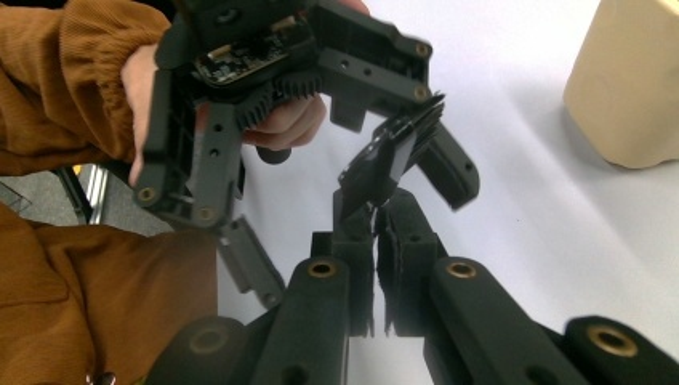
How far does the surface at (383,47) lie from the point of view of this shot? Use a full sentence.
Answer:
The distance from the camera to the surface at (383,47) comes out to 15 centimeters.
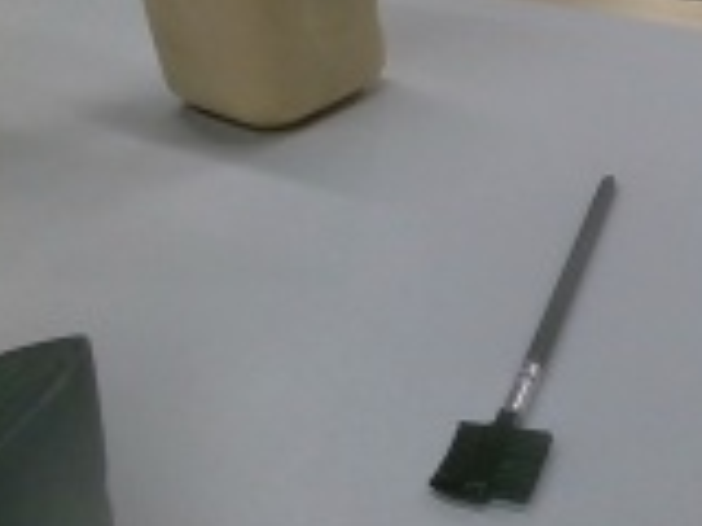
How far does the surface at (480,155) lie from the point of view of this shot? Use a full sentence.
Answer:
The distance from the camera to the surface at (480,155) comes out to 38 centimeters.
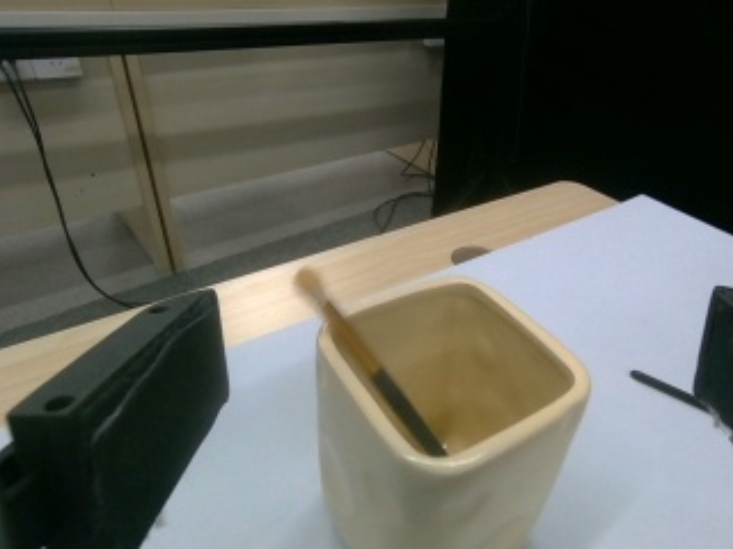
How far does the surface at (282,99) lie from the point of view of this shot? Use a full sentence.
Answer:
The distance from the camera to the surface at (282,99) comes out to 143 centimeters.
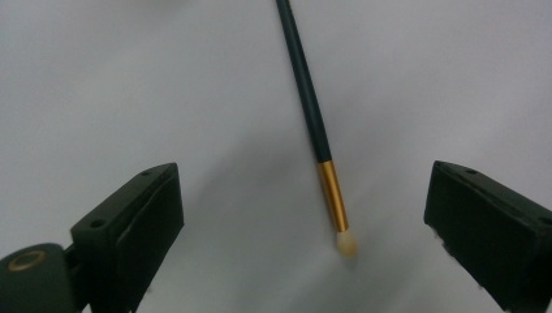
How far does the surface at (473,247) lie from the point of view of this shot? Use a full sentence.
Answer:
The distance from the camera to the surface at (473,247) comes out to 8 centimeters.
